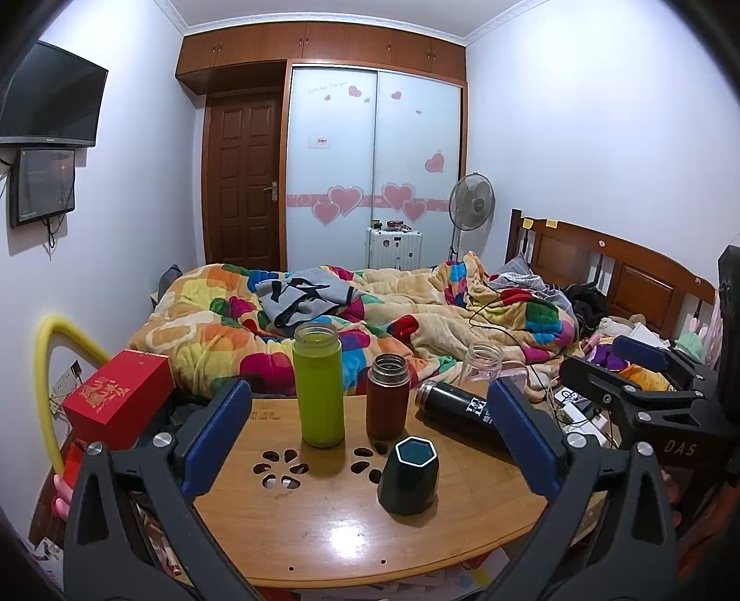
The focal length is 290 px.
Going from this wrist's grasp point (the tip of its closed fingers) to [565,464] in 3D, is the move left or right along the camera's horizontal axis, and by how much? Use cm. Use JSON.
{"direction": "right", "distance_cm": 6.0}

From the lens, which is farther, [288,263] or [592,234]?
[288,263]

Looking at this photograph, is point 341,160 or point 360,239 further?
point 360,239

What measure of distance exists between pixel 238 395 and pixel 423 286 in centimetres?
114.2

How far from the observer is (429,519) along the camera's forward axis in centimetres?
26.0

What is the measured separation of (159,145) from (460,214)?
2366 millimetres

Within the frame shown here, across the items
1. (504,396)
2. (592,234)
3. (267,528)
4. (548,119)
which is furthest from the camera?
(548,119)

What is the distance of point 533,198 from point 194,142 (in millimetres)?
3048

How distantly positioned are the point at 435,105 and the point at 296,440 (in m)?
2.58

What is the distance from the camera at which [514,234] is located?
5.526ft

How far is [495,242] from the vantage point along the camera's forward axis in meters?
1.99

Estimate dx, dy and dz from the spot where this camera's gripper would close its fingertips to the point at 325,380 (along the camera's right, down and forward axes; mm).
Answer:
(-55, 66, 207)

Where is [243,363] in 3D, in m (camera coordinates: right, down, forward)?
(-0.302, 0.153, 0.615)

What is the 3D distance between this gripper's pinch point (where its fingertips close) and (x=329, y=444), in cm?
30.5

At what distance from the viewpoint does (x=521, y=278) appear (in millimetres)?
966

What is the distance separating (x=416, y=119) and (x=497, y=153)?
744 mm

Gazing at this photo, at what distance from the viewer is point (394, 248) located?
6.395 feet

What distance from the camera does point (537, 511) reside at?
24.7 cm

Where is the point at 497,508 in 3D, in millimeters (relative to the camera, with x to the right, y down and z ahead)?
(164, 270, 264)

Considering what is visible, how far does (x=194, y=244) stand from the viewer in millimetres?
2496

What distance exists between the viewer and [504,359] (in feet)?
2.60

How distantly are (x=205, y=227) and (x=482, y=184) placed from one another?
261.2 cm

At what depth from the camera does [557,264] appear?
4.404 ft

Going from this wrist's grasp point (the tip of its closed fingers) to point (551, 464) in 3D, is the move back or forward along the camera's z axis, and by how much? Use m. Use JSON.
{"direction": "back", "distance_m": 0.068}

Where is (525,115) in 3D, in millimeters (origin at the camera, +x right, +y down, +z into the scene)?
(1039, -1225, 1403)

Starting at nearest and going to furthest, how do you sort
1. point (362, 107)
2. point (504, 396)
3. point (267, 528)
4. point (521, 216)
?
point (504, 396), point (267, 528), point (521, 216), point (362, 107)
